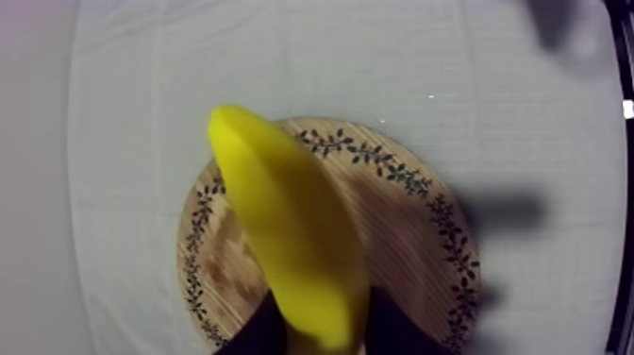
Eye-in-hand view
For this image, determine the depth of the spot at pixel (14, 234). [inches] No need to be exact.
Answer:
It's roughly 15 in from the lens.
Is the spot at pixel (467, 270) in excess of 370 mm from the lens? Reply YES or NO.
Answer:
NO
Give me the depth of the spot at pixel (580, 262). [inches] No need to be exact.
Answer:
Estimated at 10 in.
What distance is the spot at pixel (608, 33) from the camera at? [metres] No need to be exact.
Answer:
Maybe 0.22 m.
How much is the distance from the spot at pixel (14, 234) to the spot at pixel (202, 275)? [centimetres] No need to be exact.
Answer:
It's about 30 cm.
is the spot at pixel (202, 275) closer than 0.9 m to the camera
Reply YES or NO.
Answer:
YES
